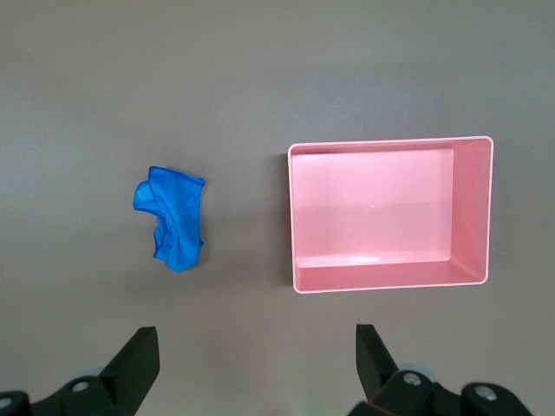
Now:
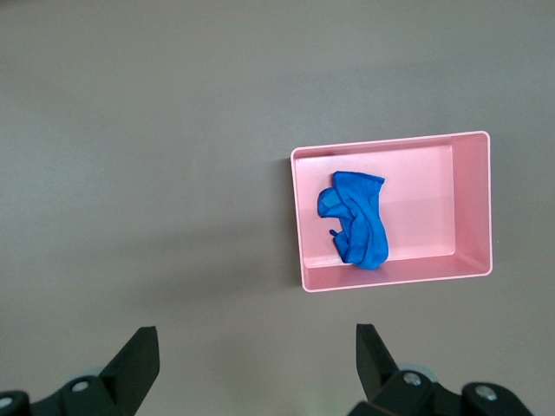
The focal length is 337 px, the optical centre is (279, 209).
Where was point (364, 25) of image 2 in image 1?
[370, 20]
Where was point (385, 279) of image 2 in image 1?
[378, 283]
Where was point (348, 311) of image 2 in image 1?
[338, 314]
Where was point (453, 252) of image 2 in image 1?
[448, 258]
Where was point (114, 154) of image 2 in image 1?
[104, 141]
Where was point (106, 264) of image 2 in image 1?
[91, 255]
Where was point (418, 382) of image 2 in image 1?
on the gripper
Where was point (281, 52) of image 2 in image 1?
[283, 43]
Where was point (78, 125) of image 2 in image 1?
[67, 108]
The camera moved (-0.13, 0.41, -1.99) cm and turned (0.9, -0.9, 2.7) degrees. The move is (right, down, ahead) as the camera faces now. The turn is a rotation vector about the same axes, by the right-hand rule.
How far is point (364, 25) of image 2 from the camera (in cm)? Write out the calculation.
Same point in image 1: (370, 20)
Lens distortion: small
Without the rotation = (370, 20) rotated by (-0.9, 0.9, -2.7) degrees = (366, 22)
Parallax in y = 22 − 25 = -3 px, too small to triangulate
Depth ≈ 60.1 cm
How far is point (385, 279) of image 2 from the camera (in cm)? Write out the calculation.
Same point in image 1: (378, 283)
Lens distortion: small
Without the rotation = (378, 283) rotated by (-0.9, 0.9, -2.7) degrees = (388, 284)
Parallax in y = 284 − 279 = 5 px, too small to triangulate
Depth ≈ 57.9 cm
